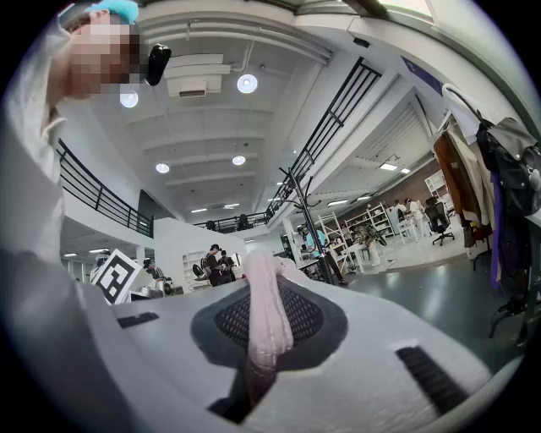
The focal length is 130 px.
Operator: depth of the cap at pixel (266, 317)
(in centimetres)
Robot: around 6.8 centimetres
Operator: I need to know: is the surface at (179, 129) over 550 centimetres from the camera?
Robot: no
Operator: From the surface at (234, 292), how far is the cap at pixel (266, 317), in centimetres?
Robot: around 2.7 centimetres
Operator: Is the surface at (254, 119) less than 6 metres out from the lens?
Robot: yes
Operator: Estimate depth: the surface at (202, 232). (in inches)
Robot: around 212.3 inches
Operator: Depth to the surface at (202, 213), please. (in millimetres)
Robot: around 7032 millimetres
